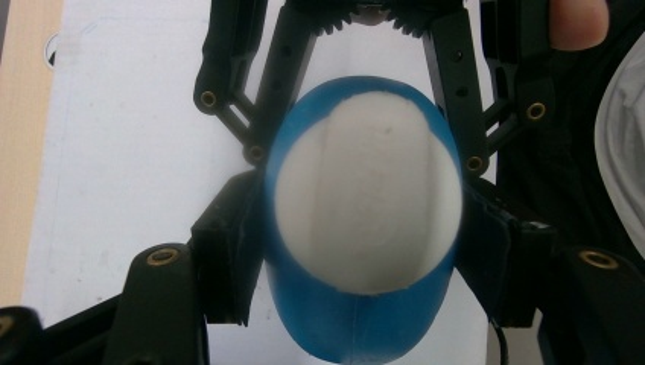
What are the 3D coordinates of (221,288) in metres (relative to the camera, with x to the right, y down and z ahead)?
(-0.022, 0.024, 0.073)

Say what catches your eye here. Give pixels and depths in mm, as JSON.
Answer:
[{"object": "cap", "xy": [368, 206], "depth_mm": 73}]

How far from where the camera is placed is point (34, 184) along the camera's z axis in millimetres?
389

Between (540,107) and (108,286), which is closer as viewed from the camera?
(540,107)

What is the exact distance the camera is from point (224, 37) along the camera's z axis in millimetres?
97

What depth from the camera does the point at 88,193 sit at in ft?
1.205

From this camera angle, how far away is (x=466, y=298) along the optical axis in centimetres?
32.5

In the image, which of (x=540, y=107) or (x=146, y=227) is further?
(x=146, y=227)

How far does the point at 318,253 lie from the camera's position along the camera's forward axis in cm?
7.6

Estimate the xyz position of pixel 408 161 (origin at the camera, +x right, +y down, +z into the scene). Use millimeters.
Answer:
(19, -4, 72)

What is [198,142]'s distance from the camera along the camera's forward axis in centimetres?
36.1

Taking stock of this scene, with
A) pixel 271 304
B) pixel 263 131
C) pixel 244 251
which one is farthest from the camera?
pixel 271 304

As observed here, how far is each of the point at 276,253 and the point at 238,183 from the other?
0.074 feet

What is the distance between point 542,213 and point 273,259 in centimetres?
44.5

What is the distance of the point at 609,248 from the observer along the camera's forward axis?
0.402 m

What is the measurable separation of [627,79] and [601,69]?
33 mm

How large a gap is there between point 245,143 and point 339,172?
52 mm

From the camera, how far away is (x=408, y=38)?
0.352 meters
